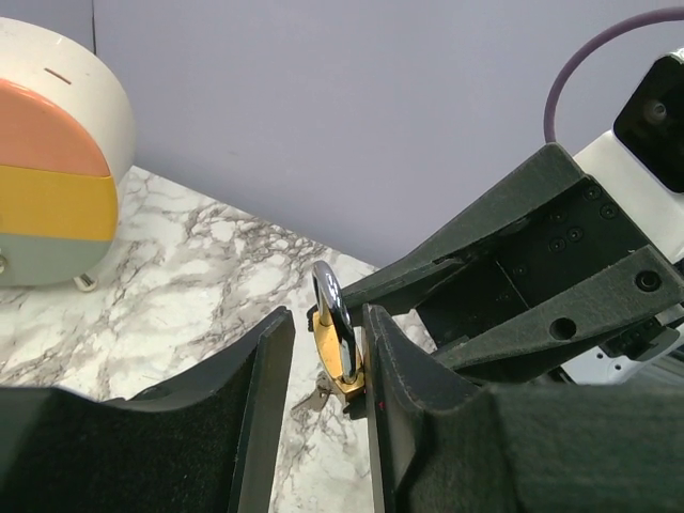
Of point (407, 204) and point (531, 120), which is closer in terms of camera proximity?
point (531, 120)

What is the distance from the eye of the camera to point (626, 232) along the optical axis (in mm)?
163

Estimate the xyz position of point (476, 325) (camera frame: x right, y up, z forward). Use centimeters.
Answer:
(6.1, -3.0, 19.7)

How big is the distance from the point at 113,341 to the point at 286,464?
9.43 inches

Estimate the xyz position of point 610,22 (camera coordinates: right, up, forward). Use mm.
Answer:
(329, 297, 514)

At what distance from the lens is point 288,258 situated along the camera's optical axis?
68.1 cm

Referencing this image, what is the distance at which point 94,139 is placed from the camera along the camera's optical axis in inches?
15.44

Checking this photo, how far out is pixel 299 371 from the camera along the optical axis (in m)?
0.523

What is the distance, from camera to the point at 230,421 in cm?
6.7

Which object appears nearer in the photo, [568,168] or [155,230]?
[568,168]

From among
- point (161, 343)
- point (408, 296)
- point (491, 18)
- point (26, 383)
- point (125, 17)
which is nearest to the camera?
point (408, 296)

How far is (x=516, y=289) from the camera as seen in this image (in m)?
0.187

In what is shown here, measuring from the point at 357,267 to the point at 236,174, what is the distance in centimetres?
27.8

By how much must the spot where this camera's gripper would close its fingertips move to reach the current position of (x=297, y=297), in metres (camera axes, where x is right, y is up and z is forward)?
(-0.064, -0.034, 0.470)

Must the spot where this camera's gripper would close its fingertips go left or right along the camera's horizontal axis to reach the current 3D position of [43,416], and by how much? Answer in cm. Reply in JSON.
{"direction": "left", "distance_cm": 1.7}

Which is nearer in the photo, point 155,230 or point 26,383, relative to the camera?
point 26,383

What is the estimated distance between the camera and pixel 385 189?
0.707 m

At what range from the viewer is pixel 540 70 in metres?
0.559

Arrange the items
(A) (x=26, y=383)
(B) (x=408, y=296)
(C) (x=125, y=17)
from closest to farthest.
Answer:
(B) (x=408, y=296) < (A) (x=26, y=383) < (C) (x=125, y=17)

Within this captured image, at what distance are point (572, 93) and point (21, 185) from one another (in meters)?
0.659

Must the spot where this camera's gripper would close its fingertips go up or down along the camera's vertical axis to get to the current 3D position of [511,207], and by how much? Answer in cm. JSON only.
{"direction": "up", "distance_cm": 4.0}

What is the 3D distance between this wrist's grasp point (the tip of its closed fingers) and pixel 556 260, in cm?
10.3

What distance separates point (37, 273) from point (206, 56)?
1.336ft

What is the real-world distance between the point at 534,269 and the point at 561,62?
0.497 m

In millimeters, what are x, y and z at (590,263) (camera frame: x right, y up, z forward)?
(100, -1, 170)

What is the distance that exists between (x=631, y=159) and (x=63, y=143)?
0.438 meters

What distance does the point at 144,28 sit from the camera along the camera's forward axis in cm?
65.3
